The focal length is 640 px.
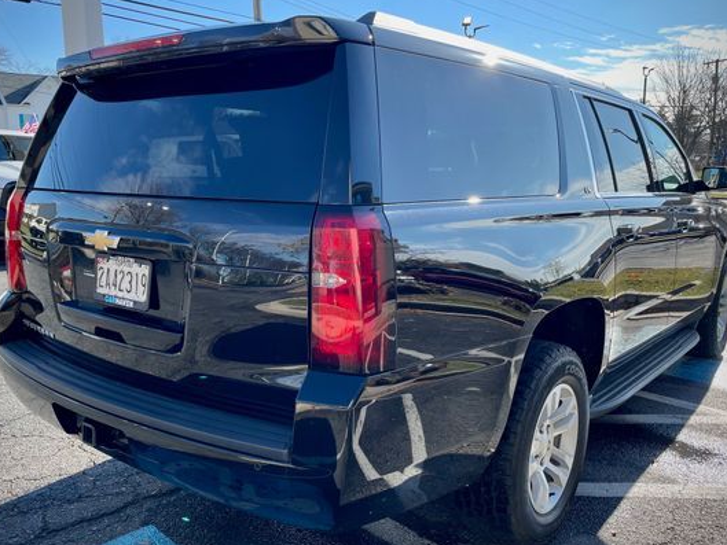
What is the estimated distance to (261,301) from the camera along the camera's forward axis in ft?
6.28

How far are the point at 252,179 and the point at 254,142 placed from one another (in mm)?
137

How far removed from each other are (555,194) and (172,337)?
67.3 inches

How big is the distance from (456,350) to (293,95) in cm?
97

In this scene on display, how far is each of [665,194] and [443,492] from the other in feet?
8.99

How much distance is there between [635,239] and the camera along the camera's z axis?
3335 millimetres

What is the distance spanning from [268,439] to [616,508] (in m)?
1.95

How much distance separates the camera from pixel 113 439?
7.24 feet

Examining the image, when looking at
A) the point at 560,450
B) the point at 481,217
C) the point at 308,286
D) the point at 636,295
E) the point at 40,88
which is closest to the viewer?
the point at 308,286

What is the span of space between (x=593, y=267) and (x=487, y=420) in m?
1.01

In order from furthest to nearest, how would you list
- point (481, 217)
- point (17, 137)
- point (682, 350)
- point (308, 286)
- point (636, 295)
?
point (17, 137), point (682, 350), point (636, 295), point (481, 217), point (308, 286)

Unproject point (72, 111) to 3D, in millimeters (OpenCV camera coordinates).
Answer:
(-1265, -698, 2738)

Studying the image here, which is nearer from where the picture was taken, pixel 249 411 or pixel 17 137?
pixel 249 411

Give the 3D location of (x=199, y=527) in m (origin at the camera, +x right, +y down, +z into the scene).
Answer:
(-0.70, 1.09, 2.67)

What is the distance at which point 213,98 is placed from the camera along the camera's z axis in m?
2.24

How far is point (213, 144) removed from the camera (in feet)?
7.16

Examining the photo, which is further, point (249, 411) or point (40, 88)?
point (40, 88)

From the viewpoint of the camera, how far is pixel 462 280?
2096mm

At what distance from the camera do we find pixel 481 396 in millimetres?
2189

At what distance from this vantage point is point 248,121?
2.11 m

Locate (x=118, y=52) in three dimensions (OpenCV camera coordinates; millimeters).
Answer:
(-908, -815, 2354)

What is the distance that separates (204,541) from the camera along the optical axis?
8.43 ft

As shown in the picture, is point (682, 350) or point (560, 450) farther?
point (682, 350)
